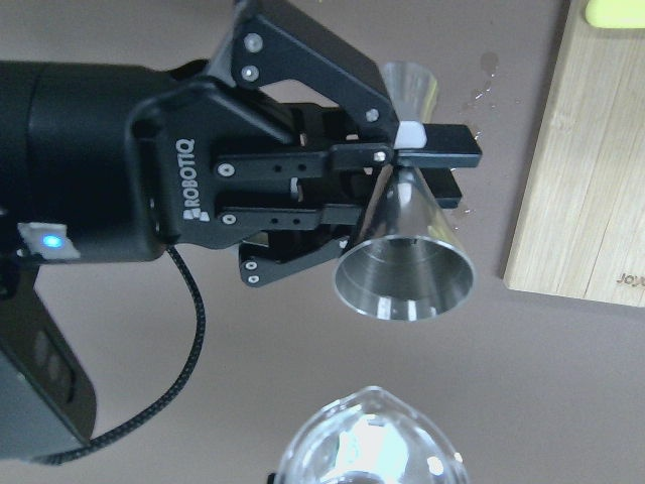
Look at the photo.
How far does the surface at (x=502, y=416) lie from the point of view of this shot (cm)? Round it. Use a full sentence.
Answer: From where the picture was taken, the surface at (x=502, y=416) is about 46 cm away.
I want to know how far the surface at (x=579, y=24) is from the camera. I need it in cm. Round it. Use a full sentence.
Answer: From the lens, the surface at (x=579, y=24) is about 32 cm away.
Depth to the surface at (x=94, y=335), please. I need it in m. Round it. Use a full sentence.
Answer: The distance from the camera to the surface at (x=94, y=335) is 0.50 m.
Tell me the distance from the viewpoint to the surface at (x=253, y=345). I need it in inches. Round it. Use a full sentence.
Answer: The camera is separated from the surface at (x=253, y=345) by 19 in.
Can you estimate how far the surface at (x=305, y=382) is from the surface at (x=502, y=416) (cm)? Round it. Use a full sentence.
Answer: The surface at (x=305, y=382) lies at a distance from the surface at (x=502, y=416) of about 20 cm.
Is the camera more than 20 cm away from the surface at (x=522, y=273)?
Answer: yep
